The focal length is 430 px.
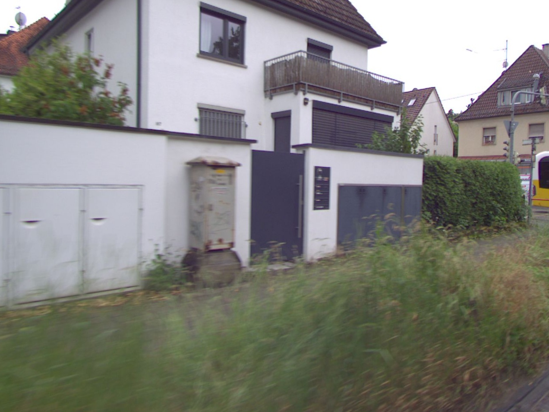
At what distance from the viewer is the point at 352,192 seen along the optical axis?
785cm

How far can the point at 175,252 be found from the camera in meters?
5.75

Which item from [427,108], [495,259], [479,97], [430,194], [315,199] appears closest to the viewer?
[495,259]

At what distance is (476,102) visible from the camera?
131ft

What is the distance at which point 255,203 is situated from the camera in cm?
653

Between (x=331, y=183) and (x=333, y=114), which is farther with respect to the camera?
(x=333, y=114)

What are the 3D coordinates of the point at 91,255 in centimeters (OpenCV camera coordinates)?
(-209, 53, 497)

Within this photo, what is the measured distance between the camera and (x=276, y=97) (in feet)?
45.4

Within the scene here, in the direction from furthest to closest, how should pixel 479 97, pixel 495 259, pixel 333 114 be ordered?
pixel 479 97 → pixel 333 114 → pixel 495 259

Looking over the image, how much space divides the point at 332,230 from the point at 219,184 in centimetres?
281

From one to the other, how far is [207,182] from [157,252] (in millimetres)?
1070

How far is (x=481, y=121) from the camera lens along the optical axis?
3881 centimetres

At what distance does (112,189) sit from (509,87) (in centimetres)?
4052

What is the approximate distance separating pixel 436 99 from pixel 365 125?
3716 cm

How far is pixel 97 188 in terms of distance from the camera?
4982 millimetres

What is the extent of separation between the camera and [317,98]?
13455 mm

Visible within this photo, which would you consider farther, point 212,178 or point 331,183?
point 331,183

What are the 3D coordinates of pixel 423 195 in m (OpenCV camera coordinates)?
(3.35, -0.23, 9.53)

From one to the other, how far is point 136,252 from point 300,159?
9.98 feet

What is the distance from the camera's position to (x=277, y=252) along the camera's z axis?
22.6ft

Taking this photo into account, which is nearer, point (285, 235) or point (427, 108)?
point (285, 235)

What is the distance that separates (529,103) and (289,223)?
1444 inches

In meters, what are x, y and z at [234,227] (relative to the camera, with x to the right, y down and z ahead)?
(-0.58, 0.30, 6.33)
